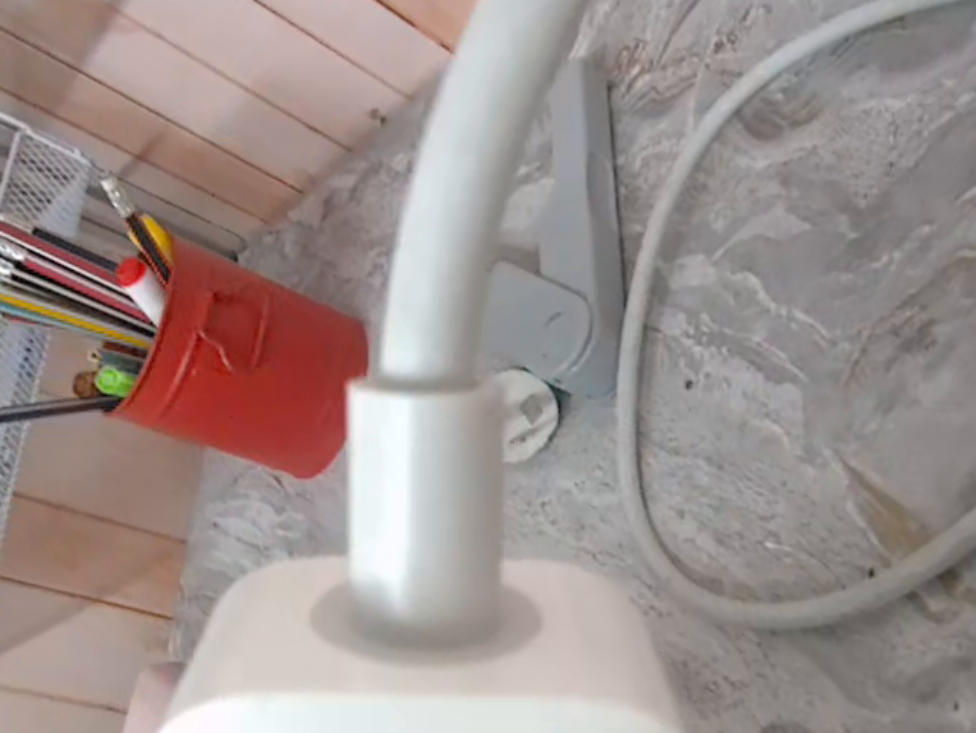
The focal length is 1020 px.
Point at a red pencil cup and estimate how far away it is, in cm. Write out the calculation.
Position in the image: (258, 355)
Opposite edges: (220, 450), (282, 286)
Span in pixels = sqrt((282 - 220)^2 + (450 - 286)^2) = 175 px
True span ≈ 8.5 cm
Depth = focal length * true span / span in pixels = 1020 * 8.5 / 175 = 49.5 cm
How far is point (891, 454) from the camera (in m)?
0.283
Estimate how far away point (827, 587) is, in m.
0.289
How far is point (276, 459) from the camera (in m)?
0.546
